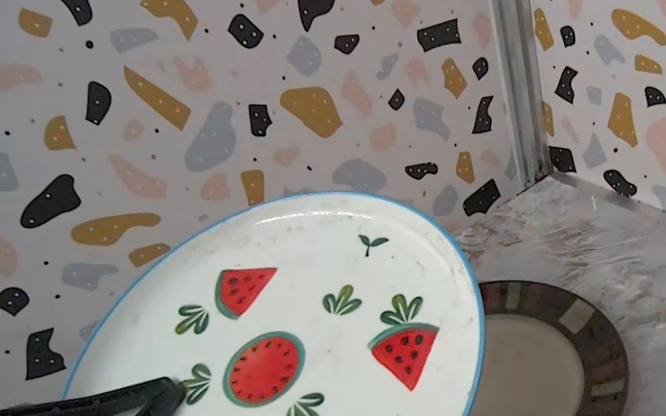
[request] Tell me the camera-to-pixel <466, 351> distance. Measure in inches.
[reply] 9
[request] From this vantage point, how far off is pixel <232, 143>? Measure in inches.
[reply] 24
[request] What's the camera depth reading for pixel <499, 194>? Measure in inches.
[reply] 29
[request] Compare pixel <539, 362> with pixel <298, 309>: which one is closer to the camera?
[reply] pixel <298, 309>
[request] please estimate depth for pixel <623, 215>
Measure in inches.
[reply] 22
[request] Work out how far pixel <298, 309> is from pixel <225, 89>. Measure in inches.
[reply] 13
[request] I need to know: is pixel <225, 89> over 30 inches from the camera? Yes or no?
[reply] No
